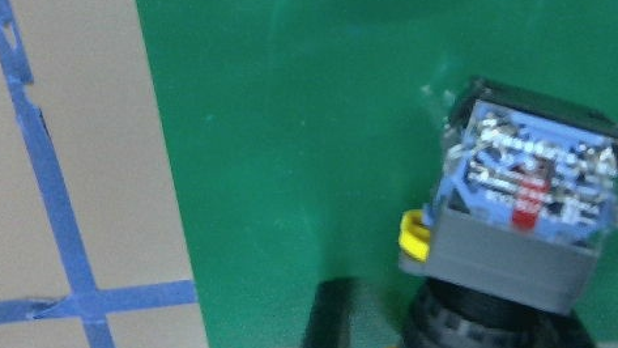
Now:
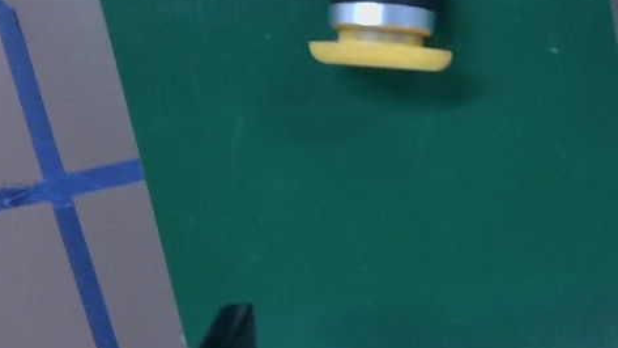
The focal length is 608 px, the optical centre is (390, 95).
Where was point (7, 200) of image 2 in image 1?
[30, 315]
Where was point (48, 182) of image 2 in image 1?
[79, 298]
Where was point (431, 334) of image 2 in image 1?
out of view
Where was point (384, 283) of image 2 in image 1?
out of view
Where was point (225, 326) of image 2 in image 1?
on the gripper
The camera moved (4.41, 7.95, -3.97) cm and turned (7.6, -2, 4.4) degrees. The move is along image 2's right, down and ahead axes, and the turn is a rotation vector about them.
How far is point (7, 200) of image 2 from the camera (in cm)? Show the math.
Match in image 1: (30, 315)
Lens distortion: small
Without the rotation = (30, 315) rotated by (-7.6, 2, -4.4) degrees = (59, 434)
Disparity in y = 434 - 200 = 234 px
Pixels from centre = 434 - 95 = 339 px
Depth = (focal length × move down - pixels from centre × move ahead) / disparity = (608 × 7.95 - 339 × (-3.97)) / 234 = (4833.6 - (-1345.83)) / 234 = 6179.43 / 234 = 26.4 cm
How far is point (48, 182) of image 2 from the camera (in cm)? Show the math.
Match in image 1: (79, 298)
Lens distortion: small
Without the rotation = (79, 298) rotated by (-7.6, 2, -4.4) degrees = (108, 412)
Disparity in y = 412 - 182 = 230 px
Pixels from centre = 412 - 95 = 317 px
Depth = (focal length × move down - pixels from centre × move ahead) / disparity = (608 × 7.95 - 317 × (-3.97)) / 230 = (4833.6 - (-1258.49)) / 230 = 6092.09 / 230 = 26.5 cm
